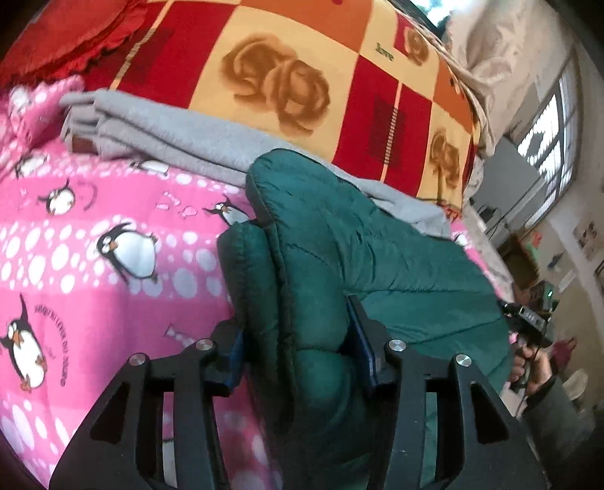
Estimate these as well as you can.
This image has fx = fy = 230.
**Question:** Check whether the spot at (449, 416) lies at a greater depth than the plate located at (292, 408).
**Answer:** no plate visible

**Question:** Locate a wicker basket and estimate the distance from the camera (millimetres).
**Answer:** not visible

